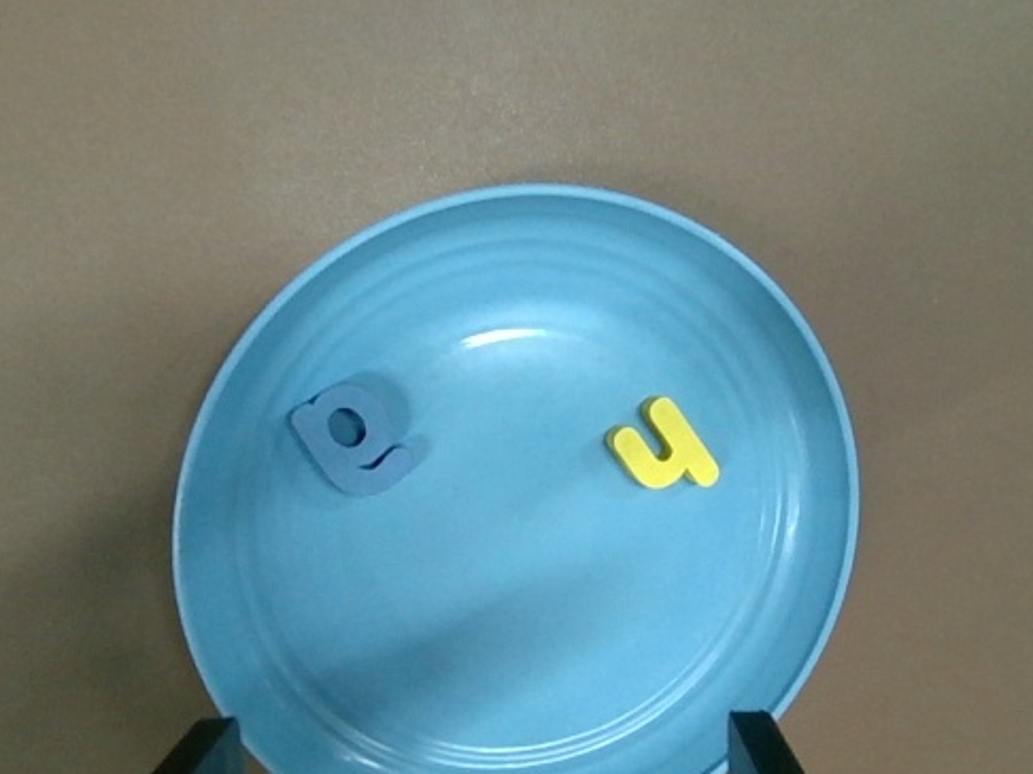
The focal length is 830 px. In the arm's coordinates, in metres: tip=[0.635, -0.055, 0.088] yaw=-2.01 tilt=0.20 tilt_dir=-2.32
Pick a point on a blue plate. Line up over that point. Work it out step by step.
Blue plate: pixel (492, 655)
Spot straight below the gripper: (447, 576)
Offset right in the image ≈ 0.012 m
Offset up in the image ≈ -0.026 m
Image right, in the arm's axes = (cos(yaw), sin(yaw)) = (cos(-2.01), sin(-2.01)) = (-0.425, -0.905)
Image up, in the arm's axes = (-sin(yaw), cos(yaw)) = (0.905, -0.425)
Move = offset right · image right + offset up · image up = 0.012 · (-0.425, -0.905) + (-0.026) · (0.905, -0.425) = (-0.029, 0.000) m
Goal = tip + move = (0.635, -0.055) + (-0.029, 0.000) = (0.606, -0.055) m
Length of the move = √((-0.029)² + 0.000²) = 0.029 m
Lined up already (within 0.02 m)? 0.029 ≥ 0.02, so no
